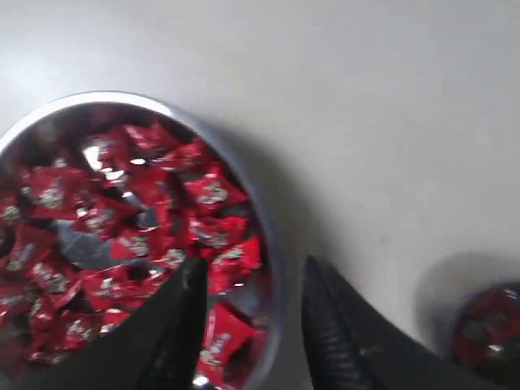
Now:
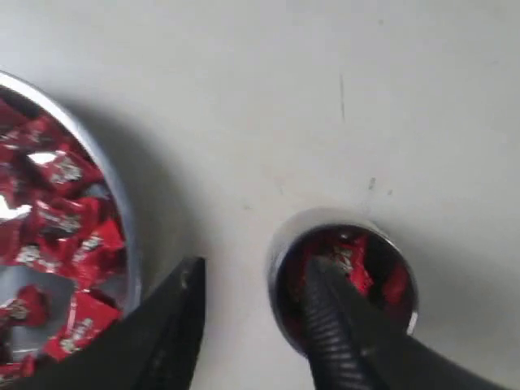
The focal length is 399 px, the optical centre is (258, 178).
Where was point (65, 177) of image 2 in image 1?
[213, 198]
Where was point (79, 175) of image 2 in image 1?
[226, 197]
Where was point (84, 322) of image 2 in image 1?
[222, 336]
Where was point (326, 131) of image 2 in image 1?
[478, 165]
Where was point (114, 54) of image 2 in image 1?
[260, 83]
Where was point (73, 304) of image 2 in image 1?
[212, 316]
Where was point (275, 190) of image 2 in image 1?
[417, 224]
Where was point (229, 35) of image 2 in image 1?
[375, 64]
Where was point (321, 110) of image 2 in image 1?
[473, 142]
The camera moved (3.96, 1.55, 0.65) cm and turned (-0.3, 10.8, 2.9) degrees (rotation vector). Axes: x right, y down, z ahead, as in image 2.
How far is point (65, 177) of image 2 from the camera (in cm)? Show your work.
In image 1: (213, 198)
Lens distortion: small
Without the rotation = (213, 198) rotated by (0.3, -10.8, -2.9) degrees = (135, 201)
Disparity in x = 135 - 65 = 70 px
Pixels from centre = 135 - 258 = -123 px
Depth = (focal length * move right - pixels from centre * move ahead) / disparity = (399 * 3.96 - (-123) * 0.65) / 70 = (1580.04 - (-79.95)) / 70 = 1659.99 / 70 = 23.7 cm
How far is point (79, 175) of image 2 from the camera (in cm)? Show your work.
In image 1: (226, 197)
Lens distortion: small
Without the rotation = (226, 197) rotated by (0.3, -10.8, -2.9) degrees = (149, 199)
Disparity in x = 149 - 79 = 70 px
Pixels from centre = 149 - 258 = -109 px
Depth = (focal length * move right - pixels from centre * move ahead) / disparity = (399 * 3.96 - (-109) * 0.65) / 70 = (1580.04 - (-70.85)) / 70 = 1650.89 / 70 = 23.6 cm
